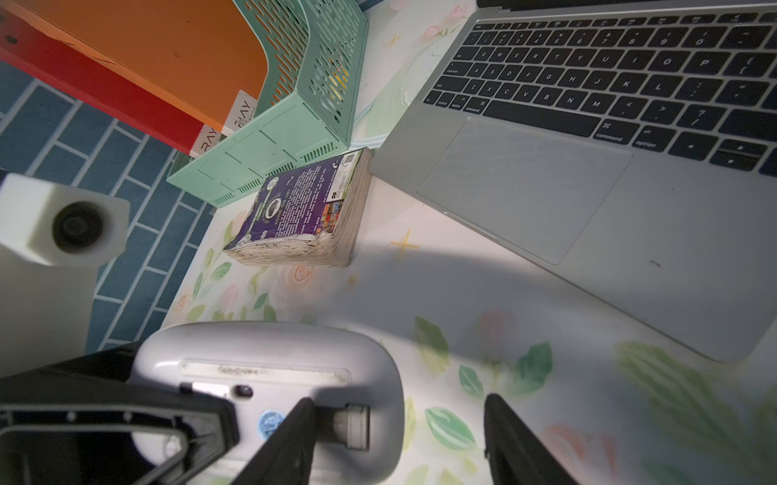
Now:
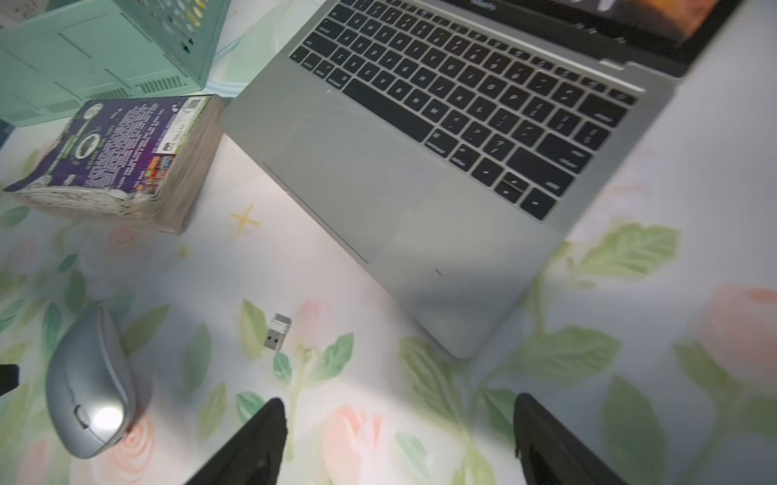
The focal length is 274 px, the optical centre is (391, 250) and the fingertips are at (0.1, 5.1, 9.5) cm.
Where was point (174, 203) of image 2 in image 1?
[344, 239]
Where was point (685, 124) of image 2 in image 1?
out of view
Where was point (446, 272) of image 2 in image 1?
[665, 263]
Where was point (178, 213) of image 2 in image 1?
[346, 247]
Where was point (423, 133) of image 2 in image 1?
[590, 127]
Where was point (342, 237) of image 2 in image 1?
[513, 246]
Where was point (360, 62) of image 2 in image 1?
[496, 85]
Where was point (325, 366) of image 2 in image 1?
[522, 379]
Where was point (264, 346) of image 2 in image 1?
[445, 361]
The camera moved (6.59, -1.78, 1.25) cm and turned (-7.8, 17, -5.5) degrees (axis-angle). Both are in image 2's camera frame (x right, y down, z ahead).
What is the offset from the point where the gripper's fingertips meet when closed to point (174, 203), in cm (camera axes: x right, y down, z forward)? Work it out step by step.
In image 1: (344, 239)
Lens distortion: small
With the camera's turn undone = (344, 239) rotated by (7.8, -17, 5.5) degrees = (255, 189)
Disparity in x = 255 - 174 = 81 px
Pixels from centre = 255 - 391 = -136 px
Depth = (focal length * move right - pixels from centre * move ahead) / disparity = (274 * 6.59 - (-136) * 1.25) / 81 = (1805.66 - (-170)) / 81 = 1975.66 / 81 = 24.4 cm
Right of the camera ≈ -19.4 cm
Down from the camera ≈ -3.9 cm
From the fingertips = (right, down, depth) - fingertips = (-19.4, -3.9, 24.4) - (0.1, 5.1, 9.5) = (-19.5, -9.0, 14.9) cm
Would closing now pinch that exact spot? no
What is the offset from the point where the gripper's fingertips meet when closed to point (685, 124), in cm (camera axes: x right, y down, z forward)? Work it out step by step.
In image 1: out of view, so can't triangulate
Depth by eye ≈ 17.1 cm
Right of the camera ≈ 18.4 cm
Down from the camera ≈ -7.5 cm
From the fingertips = (right, down, depth) - fingertips = (18.4, -7.5, 17.1) - (0.1, 5.1, 9.5) = (18.3, -12.6, 7.6) cm
Would closing now pinch that exact spot? no
